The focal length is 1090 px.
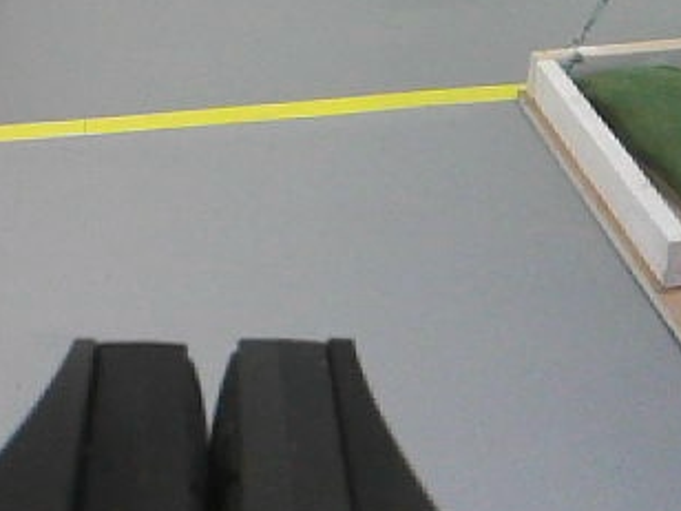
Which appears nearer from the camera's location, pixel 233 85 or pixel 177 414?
pixel 177 414

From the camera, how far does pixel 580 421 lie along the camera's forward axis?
1334 millimetres

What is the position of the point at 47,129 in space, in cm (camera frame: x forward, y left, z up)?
(181.8, 50.0, 21.3)

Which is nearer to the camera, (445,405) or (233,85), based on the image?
(445,405)

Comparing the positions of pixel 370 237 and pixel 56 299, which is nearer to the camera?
pixel 56 299

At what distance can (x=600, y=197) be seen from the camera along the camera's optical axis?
165.5cm

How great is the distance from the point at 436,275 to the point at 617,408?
299 mm

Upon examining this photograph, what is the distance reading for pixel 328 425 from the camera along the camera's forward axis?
0.119m

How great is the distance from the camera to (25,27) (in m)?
2.119

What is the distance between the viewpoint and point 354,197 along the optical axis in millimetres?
1670

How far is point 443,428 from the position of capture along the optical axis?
4.323 ft

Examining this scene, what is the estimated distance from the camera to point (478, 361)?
1403mm

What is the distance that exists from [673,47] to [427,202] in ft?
1.764

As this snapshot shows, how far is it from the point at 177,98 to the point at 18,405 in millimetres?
774

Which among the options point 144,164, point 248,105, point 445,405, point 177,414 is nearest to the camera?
point 177,414

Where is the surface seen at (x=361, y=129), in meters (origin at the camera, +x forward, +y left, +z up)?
(1.827, -0.035, 0.210)

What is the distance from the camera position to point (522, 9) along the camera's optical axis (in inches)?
86.10

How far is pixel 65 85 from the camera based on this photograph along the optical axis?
1938mm

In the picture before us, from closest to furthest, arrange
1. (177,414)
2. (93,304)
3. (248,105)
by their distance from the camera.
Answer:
(177,414) → (93,304) → (248,105)

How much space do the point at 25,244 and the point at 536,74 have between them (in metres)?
0.883

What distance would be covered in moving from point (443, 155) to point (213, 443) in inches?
65.32

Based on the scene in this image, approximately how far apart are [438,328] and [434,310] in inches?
1.36

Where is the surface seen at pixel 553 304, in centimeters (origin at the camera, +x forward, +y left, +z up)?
(149.0, -27.6, -6.1)
